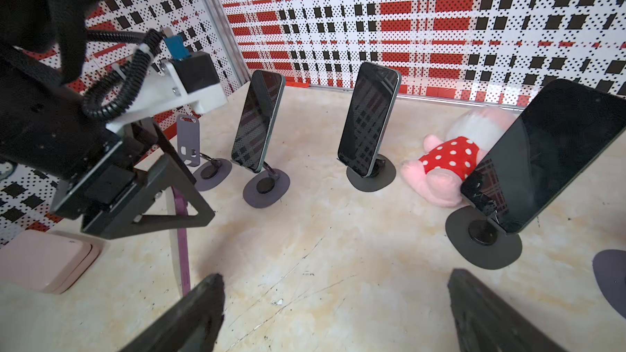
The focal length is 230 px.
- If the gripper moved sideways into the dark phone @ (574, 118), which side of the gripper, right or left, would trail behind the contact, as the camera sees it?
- left
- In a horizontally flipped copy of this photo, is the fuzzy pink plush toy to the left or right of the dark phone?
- right
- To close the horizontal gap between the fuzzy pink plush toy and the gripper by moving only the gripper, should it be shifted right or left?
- right
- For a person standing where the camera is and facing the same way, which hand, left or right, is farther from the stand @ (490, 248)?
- left
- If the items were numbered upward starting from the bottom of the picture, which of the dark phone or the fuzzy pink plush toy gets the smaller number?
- the fuzzy pink plush toy
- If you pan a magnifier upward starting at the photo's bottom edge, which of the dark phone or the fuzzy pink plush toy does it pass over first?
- the fuzzy pink plush toy
